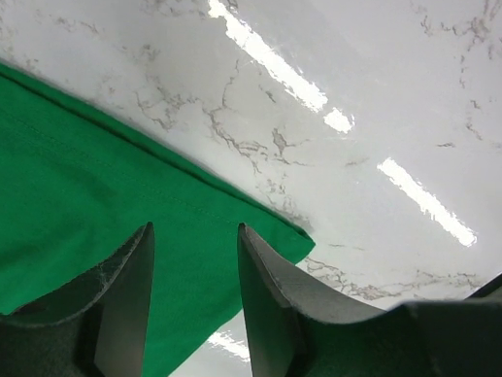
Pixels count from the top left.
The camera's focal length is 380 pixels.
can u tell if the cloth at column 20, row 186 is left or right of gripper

left

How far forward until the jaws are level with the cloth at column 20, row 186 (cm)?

3.2 cm

